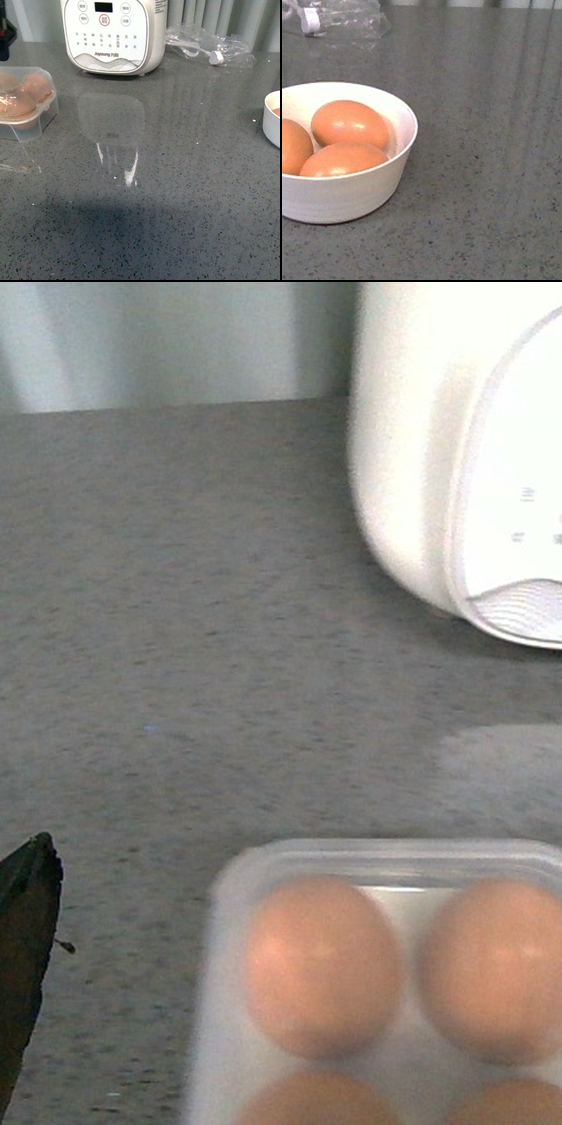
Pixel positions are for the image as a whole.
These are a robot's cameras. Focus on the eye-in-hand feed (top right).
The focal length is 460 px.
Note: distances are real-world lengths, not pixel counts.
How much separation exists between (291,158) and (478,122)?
181mm

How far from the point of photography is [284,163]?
0.896 ft

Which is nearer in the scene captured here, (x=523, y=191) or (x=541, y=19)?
(x=523, y=191)

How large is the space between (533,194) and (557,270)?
0.219 ft

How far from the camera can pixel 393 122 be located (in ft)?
1.069

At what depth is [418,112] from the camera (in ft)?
1.352

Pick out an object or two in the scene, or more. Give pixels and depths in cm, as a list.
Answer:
- round white bowl (324, 191): 25.1 cm

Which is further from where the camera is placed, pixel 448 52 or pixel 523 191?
pixel 448 52

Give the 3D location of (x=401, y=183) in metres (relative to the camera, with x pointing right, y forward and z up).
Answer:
(-0.015, 0.320, -0.030)

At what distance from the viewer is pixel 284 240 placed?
0.267m

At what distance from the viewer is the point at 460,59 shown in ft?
1.727

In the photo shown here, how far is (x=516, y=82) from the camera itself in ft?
1.576

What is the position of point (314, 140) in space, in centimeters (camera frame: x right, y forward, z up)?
(-7.8, 32.9, -0.1)

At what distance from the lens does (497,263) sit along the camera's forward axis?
0.266 m

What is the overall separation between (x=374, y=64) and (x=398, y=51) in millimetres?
48

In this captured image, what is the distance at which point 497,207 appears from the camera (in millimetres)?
307

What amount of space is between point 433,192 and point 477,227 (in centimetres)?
4.1

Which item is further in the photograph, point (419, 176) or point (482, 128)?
point (482, 128)
